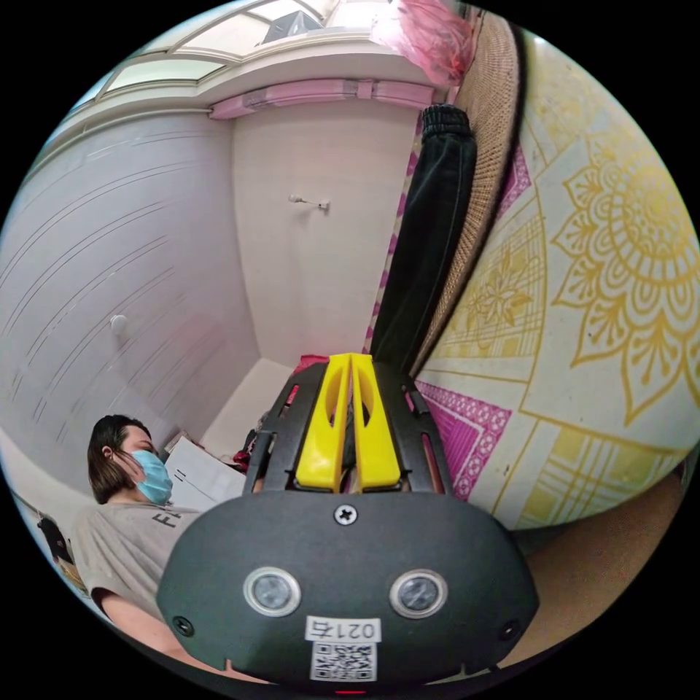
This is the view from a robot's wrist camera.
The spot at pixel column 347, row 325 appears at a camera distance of 307.9 cm.
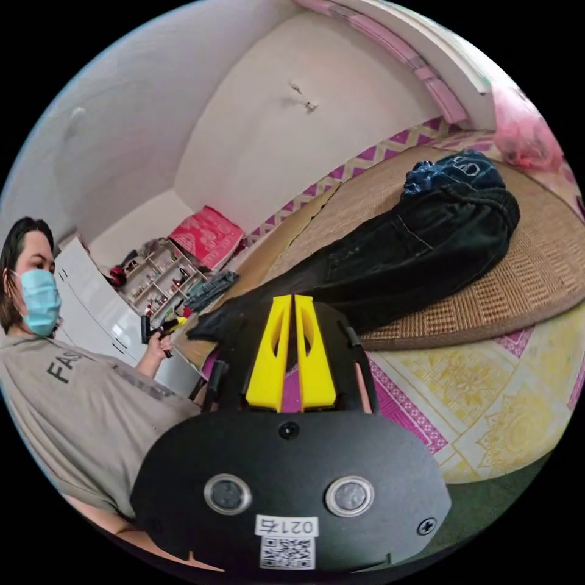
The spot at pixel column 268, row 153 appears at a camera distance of 179.9 cm.
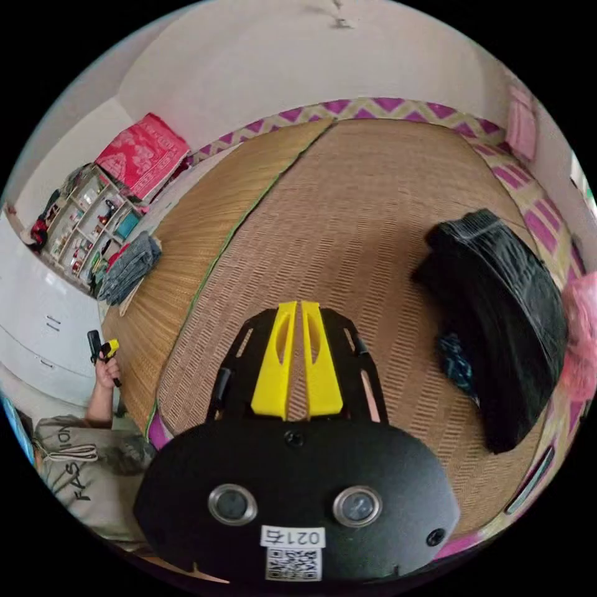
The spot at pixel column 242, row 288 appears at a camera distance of 43.2 cm.
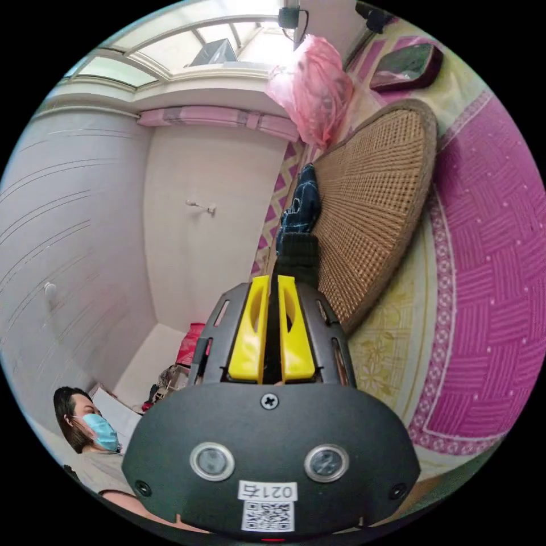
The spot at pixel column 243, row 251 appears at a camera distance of 238.4 cm.
